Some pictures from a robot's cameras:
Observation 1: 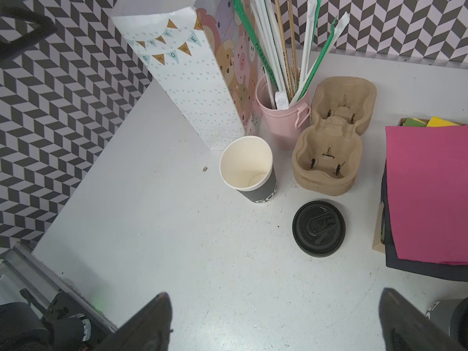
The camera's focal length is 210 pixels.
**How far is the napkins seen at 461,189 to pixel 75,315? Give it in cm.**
about 67.4 cm

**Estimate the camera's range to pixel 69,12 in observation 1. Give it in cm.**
about 59.3 cm

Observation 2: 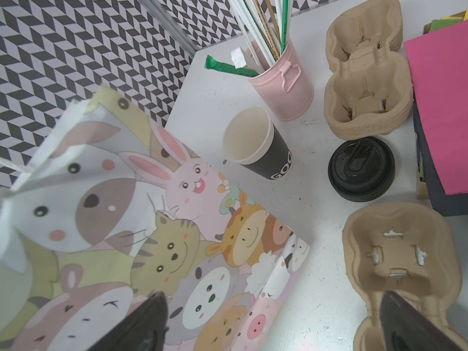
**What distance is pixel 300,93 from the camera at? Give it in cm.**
about 36.7 cm

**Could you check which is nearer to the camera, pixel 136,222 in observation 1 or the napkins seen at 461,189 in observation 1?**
the napkins seen at 461,189 in observation 1

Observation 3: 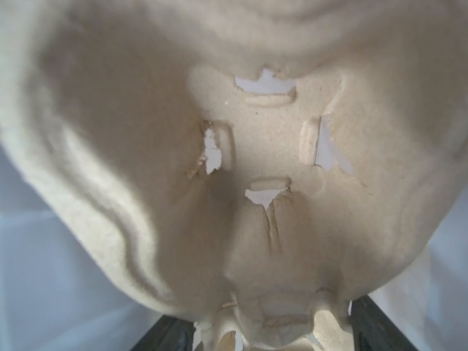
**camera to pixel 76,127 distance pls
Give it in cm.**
about 5.4 cm

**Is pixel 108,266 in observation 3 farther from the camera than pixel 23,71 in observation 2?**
nope

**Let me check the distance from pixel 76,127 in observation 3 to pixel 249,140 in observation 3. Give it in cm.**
about 5.3 cm

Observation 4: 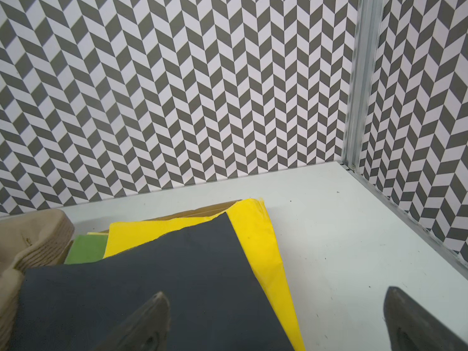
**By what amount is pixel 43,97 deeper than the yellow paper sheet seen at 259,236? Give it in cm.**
about 19.0 cm

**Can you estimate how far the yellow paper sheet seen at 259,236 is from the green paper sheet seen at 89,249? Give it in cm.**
about 19.0 cm

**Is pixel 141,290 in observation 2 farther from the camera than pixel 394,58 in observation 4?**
nope

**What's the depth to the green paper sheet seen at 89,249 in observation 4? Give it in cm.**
about 26.0 cm

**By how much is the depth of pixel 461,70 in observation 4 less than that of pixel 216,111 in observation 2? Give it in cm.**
32.0 cm

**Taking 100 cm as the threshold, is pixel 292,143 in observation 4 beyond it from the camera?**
nope

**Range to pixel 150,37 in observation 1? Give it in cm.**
about 26.9 cm

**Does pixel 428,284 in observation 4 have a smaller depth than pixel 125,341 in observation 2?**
nope

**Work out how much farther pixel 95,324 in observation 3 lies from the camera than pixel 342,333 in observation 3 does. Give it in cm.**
about 28.0 cm

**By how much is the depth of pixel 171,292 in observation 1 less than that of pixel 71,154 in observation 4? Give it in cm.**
6.3 cm

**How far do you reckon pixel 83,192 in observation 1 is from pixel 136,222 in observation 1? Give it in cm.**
about 20.0 cm

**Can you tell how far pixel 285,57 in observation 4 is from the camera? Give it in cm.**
about 42.8 cm

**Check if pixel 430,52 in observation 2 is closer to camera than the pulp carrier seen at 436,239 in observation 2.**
nope

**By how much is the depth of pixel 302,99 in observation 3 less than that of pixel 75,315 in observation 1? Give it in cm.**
35.5 cm

